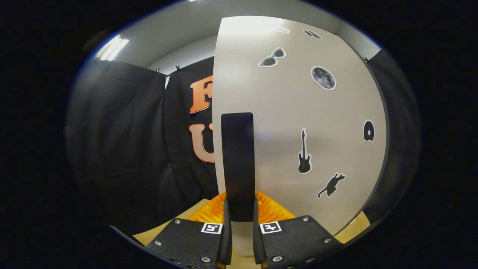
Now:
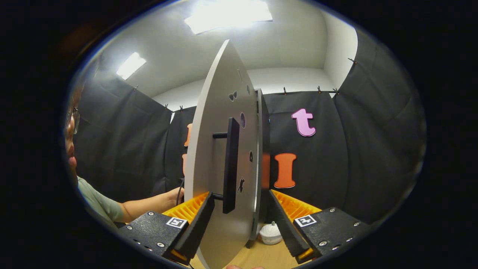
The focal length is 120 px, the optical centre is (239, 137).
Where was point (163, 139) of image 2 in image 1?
[159, 111]
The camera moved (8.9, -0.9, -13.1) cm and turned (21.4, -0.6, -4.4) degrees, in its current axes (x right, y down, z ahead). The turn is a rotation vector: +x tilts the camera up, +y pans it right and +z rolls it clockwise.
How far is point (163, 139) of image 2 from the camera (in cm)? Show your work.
Same point in image 1: (159, 111)
Lens distortion: too large to triangulate
Depth by eye ≈ 80.9 cm
